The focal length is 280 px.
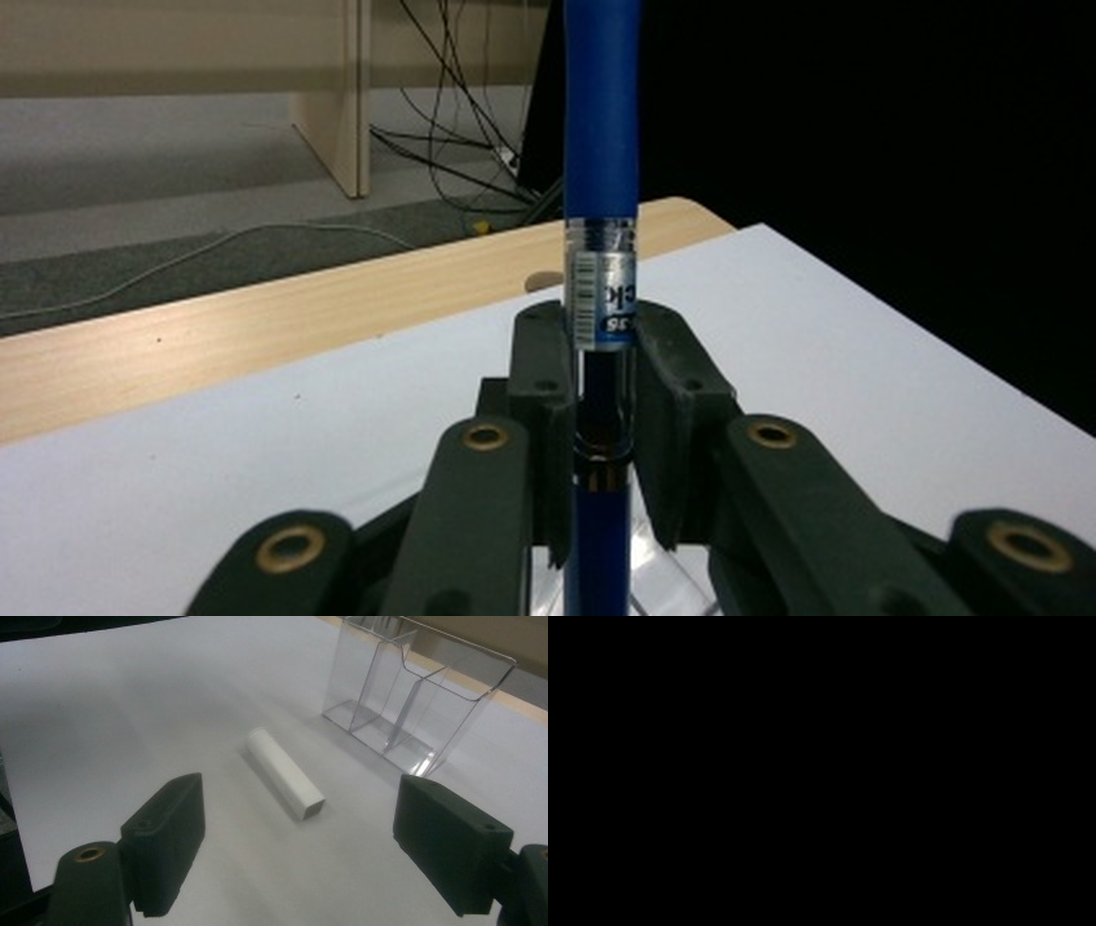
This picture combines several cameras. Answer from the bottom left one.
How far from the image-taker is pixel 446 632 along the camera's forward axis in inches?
55.89

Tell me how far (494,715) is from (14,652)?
0.60 m

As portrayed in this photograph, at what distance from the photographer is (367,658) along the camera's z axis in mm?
238

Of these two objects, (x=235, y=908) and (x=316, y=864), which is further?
(x=316, y=864)

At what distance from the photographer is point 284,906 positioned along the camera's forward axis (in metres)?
0.17

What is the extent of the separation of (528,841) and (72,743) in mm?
393

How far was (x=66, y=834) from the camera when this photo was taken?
193mm

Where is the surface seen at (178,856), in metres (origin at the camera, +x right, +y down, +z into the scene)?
(-0.025, 0.023, 0.074)

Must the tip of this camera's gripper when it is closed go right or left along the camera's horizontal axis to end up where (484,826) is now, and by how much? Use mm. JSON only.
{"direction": "right", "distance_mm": 41}

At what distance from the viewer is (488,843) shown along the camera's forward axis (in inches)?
2.52

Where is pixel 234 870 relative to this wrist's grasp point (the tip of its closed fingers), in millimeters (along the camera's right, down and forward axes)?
(-35, 60, 73)

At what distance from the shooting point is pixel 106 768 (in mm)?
236

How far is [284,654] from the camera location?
412 mm

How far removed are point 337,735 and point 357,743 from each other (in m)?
0.02

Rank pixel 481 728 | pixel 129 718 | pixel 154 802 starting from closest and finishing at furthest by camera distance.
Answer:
1. pixel 154 802
2. pixel 129 718
3. pixel 481 728

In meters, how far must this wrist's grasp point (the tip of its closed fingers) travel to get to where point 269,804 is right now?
0.12

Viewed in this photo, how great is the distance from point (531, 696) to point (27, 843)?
2465mm

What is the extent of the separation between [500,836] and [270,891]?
141 mm

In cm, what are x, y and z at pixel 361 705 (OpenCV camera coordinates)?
(8.3, -6.2, 26.5)

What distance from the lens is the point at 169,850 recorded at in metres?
0.07

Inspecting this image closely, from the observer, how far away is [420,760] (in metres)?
0.24

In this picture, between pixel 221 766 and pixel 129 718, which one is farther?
pixel 129 718

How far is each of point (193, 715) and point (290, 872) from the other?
0.19 m

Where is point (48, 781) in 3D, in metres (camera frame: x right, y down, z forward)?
(-0.179, 0.009, 0.222)

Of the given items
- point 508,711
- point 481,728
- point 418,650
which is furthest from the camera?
point 508,711

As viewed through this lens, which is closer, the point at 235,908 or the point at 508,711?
the point at 235,908

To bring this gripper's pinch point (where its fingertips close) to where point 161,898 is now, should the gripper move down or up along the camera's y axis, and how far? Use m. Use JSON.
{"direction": "down", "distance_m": 0.023}
